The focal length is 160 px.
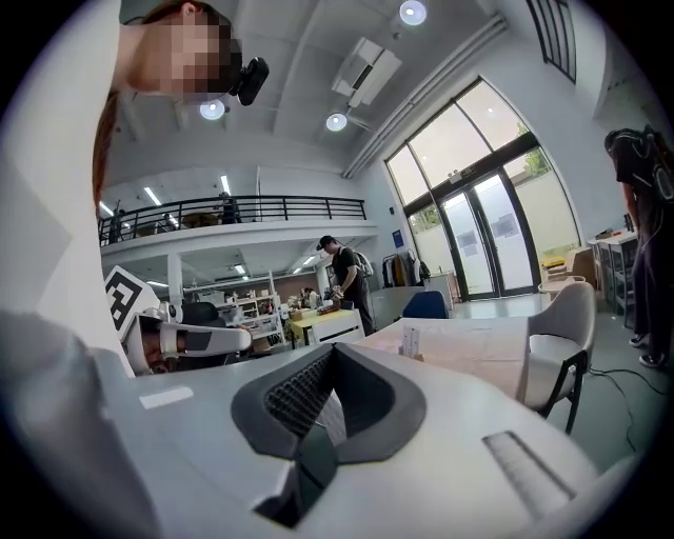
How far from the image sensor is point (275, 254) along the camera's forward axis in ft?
16.702

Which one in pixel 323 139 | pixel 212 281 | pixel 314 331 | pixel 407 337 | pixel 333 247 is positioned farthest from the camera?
pixel 212 281

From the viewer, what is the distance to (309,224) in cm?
386.2

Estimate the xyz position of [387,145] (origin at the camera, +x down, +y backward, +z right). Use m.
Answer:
(-3.522, -3.869, 1.479)

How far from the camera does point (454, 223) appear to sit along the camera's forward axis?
3087 millimetres

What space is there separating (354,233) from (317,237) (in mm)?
1136

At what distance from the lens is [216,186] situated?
191.87 inches

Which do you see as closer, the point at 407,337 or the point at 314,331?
the point at 407,337

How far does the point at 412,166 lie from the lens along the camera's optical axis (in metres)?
3.718

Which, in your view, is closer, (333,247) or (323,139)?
(333,247)

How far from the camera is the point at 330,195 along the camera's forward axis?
4770 millimetres

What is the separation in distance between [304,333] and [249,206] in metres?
3.743

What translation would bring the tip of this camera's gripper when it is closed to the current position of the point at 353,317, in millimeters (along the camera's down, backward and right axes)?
(316, -1018, 132)

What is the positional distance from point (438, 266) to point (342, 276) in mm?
2750

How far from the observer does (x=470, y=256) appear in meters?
2.894

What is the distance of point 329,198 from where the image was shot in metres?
4.530

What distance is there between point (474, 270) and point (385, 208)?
2839 mm

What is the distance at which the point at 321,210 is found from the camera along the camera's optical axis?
4443mm

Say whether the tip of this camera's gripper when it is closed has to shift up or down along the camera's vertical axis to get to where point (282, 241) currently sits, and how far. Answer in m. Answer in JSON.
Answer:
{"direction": "up", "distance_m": 0.648}

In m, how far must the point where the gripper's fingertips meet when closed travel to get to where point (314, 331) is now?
0.974

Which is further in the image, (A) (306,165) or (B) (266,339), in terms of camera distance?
(A) (306,165)

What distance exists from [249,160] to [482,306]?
6.904 meters

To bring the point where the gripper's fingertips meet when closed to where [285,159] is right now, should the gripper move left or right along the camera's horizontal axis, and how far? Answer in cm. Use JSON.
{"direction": "left", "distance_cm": 155.9}

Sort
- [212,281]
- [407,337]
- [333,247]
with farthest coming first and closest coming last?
1. [212,281]
2. [333,247]
3. [407,337]

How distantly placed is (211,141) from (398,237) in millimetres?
6333

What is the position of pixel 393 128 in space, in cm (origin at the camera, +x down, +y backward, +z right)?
(-373.0, -337.7, 154.6)

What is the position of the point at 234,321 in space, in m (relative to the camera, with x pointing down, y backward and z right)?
(1.190, -3.013, -2.202)
